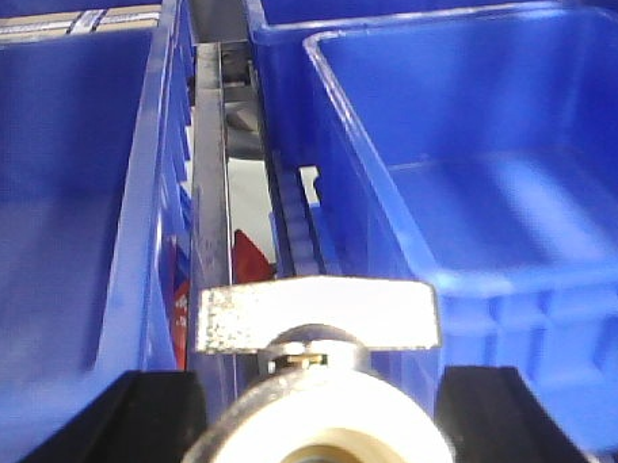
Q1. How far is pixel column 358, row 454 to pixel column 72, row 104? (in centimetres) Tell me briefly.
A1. Straight-line distance, pixel column 358, row 454 to pixel column 72, row 104: 63.0 cm.

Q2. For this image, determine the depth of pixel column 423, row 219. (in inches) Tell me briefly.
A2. The camera is separated from pixel column 423, row 219 by 25.1 in.

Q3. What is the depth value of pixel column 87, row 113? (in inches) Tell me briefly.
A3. Relative to the camera, pixel column 87, row 113 sits at a depth of 26.4 in.

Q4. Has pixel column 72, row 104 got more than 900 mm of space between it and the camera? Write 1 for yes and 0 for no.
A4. 0

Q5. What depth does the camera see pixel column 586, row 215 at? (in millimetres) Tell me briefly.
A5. In camera coordinates, pixel column 586, row 215 has a depth of 626 mm.

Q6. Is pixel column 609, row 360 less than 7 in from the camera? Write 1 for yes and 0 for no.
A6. 0

